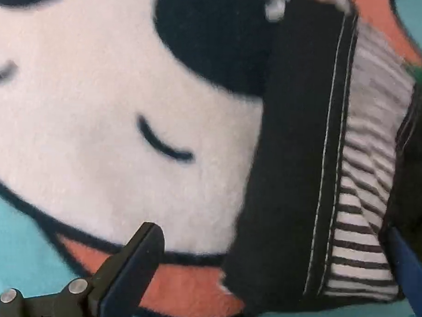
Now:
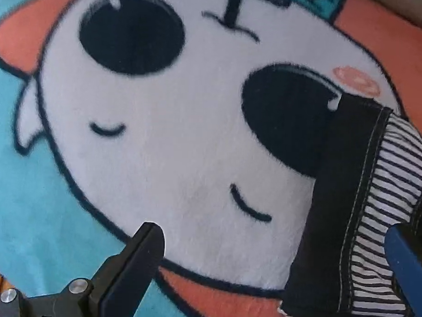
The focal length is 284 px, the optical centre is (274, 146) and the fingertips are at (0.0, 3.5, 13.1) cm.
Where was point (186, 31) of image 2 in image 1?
out of view
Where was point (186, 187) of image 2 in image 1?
[82, 128]
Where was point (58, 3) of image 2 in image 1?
out of view
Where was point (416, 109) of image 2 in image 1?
[378, 22]
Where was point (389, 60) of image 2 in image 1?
out of view
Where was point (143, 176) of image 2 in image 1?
[35, 122]
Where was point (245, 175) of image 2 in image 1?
[157, 102]
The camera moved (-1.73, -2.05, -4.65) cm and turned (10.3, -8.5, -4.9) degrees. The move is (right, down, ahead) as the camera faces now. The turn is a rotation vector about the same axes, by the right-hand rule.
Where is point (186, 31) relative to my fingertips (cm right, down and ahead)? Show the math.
Match in image 1: out of view, so can't triangulate
Depth ~ 20.7 cm
Right of the camera ~ -7.1 cm
Down from the camera ~ -9.2 cm
Offset = (right, down, depth) - fingertips = (-7.1, -9.2, 20.7) - (0.0, 3.5, 13.1) = (-7.1, -12.7, 7.6) cm
Is that point where the fingertips would close? no
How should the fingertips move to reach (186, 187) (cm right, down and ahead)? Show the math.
Match in image 1: (82, 128)
Lens distortion: too large to triangulate
Depth ~ 16.9 cm
Right of the camera ~ -5.5 cm
Down from the camera ~ 2.6 cm
Offset = (right, down, depth) - fingertips = (-5.5, 2.6, 16.9) - (0.0, 3.5, 13.1) = (-5.5, -0.9, 3.8) cm
Is that point where the fingertips would close? no
